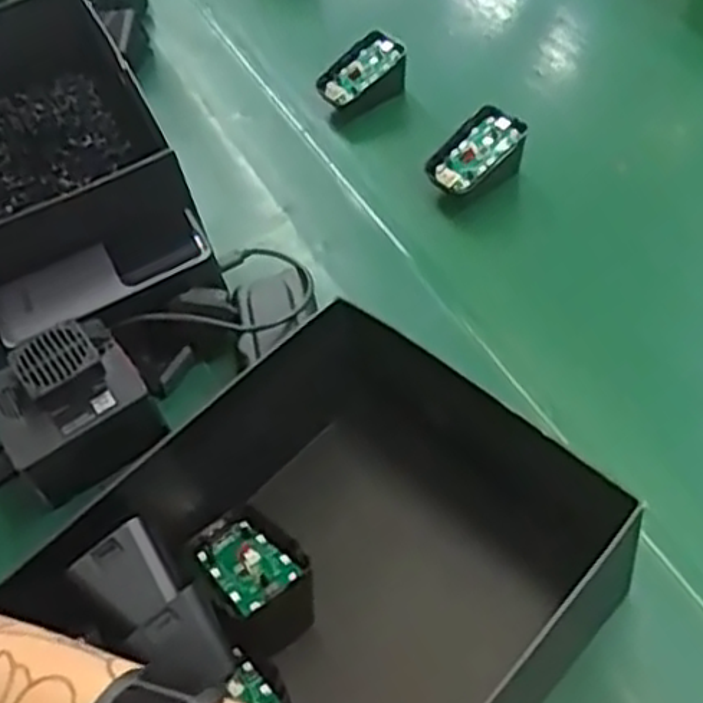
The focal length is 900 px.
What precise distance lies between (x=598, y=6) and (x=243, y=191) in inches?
42.21

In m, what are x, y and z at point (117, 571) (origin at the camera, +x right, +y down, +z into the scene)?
(-0.103, 0.097, 0.405)

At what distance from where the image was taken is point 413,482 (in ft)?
1.517

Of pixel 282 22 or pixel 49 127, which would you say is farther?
pixel 282 22

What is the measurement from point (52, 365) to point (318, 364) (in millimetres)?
148

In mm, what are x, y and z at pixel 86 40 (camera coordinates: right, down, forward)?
(-208, -244, 704)

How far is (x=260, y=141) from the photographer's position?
70.2cm

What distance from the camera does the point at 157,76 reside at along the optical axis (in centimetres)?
74.6

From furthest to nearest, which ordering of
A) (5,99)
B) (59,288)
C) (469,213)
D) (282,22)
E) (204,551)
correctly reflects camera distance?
(282,22) > (5,99) > (469,213) > (59,288) > (204,551)

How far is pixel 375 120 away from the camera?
27.70 inches

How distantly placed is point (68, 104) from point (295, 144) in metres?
0.171

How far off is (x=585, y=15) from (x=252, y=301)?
3.815 feet

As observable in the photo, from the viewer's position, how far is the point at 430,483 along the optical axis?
46.0 centimetres

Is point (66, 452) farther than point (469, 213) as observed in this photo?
No

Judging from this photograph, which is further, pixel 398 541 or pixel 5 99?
pixel 5 99

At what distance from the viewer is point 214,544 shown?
45.1 centimetres

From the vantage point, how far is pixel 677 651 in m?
0.414

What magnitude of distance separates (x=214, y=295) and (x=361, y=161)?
195 mm

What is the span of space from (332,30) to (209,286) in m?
0.438

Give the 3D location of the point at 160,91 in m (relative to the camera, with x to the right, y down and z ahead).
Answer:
(-0.157, -0.214, 0.738)

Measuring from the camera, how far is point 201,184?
65.8cm

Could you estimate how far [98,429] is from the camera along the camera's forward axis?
19.04 inches

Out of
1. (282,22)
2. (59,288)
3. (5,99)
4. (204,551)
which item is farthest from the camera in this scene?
(282,22)
